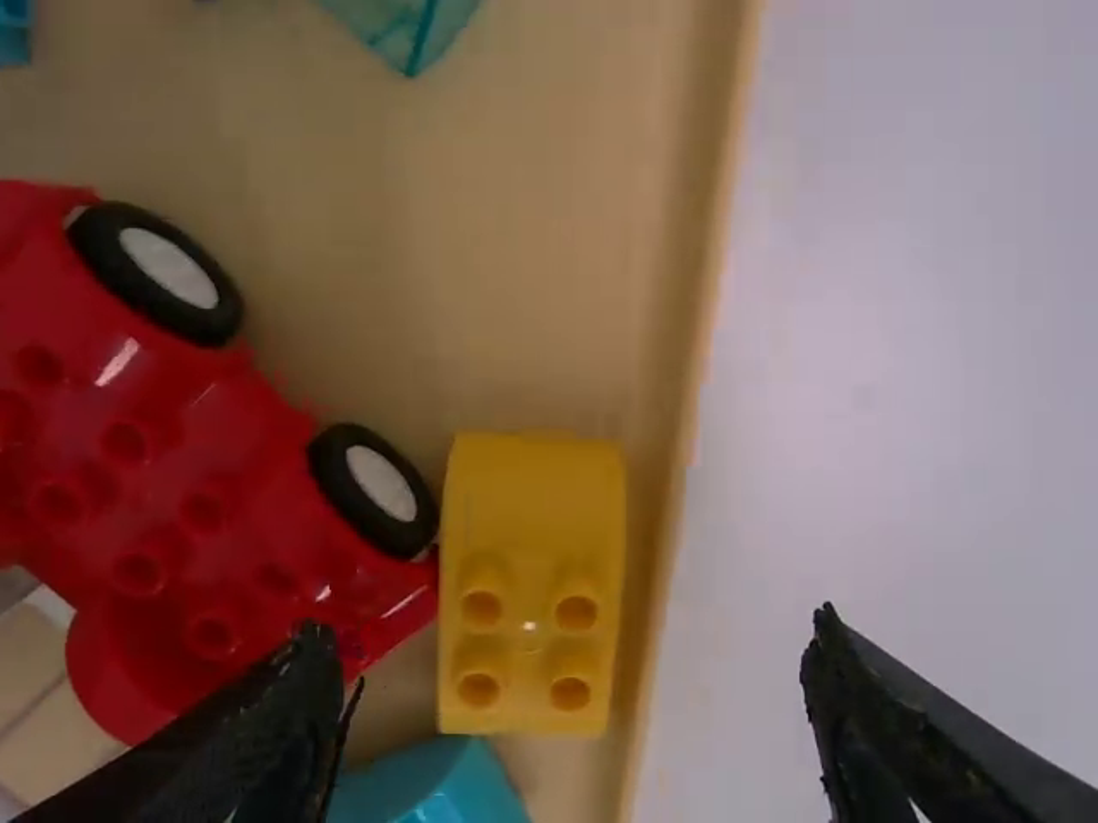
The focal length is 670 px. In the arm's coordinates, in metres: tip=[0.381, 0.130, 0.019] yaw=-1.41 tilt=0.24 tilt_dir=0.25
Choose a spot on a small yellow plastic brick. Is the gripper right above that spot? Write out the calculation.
Small yellow plastic brick: at (532, 504)
Spot straight below the gripper: (569, 592)
Error right in the picture ≈ -0.007 m
Error up in the picture ≈ 0.015 m
Picture right, in the arm's axes = (cos(yaw), sin(yaw)) = (cos(-1.41), sin(-1.41)) = (0.160, -0.987)
Picture up, in the arm's axes = (-sin(yaw), cos(yaw)) = (0.987, 0.160)
Move = error right * picture right + error up * picture up = -0.007 * (0.160, -0.987) + 0.015 * (0.987, 0.160) = (0.014, 0.009) m
Goal = tip + move = (0.381, 0.130) + (0.014, 0.009) = (0.395, 0.139) m
Length of the move = sqrt(0.014^2 + 0.009^2) = 0.017 m
Lined up (within 0.02 m)? 0.017 < 0.02, so yes
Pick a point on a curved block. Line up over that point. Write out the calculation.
Curved block: at (448, 779)
Spot straight below the gripper: (569, 592)
Error right in the picture ≈ -0.024 m
Error up in the picture ≈ -0.044 m
Picture right, in the arm's axes = (cos(yaw), sin(yaw)) = (cos(-1.41), sin(-1.41)) = (0.160, -0.987)
Picture up, in the arm's axes = (-sin(yaw), cos(yaw)) = (0.987, 0.160)
Move = error right * picture right + error up * picture up = -0.024 * (0.160, -0.987) + (-0.044) * (0.987, 0.160) = (-0.047, 0.017) m
Goal = tip + move = (0.381, 0.130) + (-0.047, 0.017) = (0.334, 0.147) m
Length of the move = sqrt((-0.047)^2 + 0.017^2) = 0.050 m
Already lined up (within 0.02 m)? 0.050 >= 0.02, so no
